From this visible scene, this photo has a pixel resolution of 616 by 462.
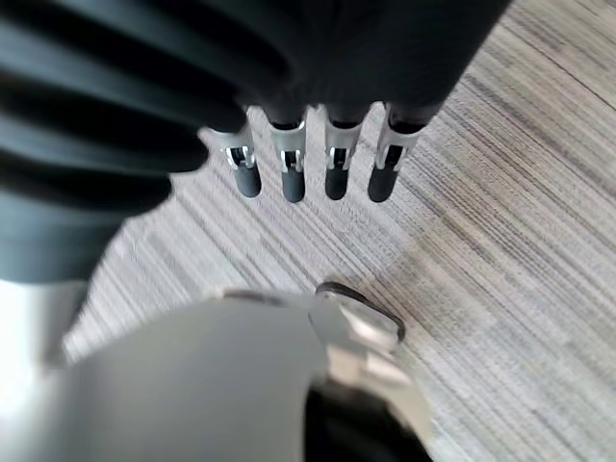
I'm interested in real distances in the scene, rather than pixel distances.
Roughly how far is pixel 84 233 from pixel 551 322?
2.101ft

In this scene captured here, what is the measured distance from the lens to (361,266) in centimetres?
56.6

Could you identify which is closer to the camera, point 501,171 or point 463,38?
point 463,38

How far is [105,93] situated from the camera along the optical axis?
5.8 centimetres

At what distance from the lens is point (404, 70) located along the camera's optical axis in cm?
6.9

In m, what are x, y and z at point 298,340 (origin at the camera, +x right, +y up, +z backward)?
(0.003, -0.060, -0.190)

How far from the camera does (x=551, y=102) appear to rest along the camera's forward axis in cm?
51.3

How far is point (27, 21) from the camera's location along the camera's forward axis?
0.065 m

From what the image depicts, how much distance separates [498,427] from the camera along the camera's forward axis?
1.613 ft

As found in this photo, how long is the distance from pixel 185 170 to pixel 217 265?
53.9 cm

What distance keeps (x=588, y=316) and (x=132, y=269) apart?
844mm

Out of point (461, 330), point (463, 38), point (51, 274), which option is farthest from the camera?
point (461, 330)

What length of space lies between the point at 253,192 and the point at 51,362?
0.147 metres

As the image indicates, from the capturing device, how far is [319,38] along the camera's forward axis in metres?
0.058

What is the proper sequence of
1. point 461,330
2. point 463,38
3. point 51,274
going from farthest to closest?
point 461,330, point 51,274, point 463,38

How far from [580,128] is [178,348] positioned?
686 mm

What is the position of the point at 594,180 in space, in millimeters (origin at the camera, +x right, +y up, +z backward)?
(491, 106, -492)

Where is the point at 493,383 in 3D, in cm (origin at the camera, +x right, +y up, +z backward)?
(32.7, -22.7, -49.8)

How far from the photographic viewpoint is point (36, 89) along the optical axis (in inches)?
3.12

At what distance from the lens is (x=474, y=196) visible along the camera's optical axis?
530mm

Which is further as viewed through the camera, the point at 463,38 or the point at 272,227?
the point at 272,227

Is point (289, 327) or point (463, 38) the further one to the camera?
point (289, 327)

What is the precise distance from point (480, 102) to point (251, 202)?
17.94 inches
